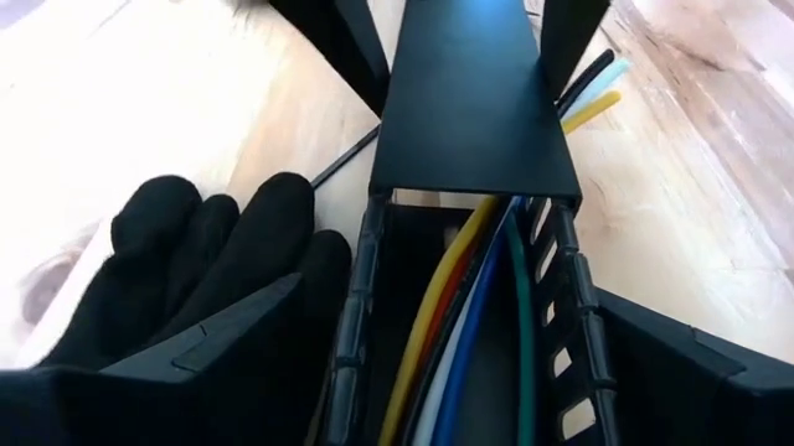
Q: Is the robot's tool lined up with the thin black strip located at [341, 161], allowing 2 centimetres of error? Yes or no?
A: no
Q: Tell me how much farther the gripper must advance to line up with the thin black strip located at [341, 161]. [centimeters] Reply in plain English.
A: The approach-axis offset between the TCP and the thin black strip located at [341, 161] is 7.5 centimetres.
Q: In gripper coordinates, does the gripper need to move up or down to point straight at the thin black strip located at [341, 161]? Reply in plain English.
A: To aim directly at the thin black strip located at [341, 161], the end effector must shift, in its own frame, up.
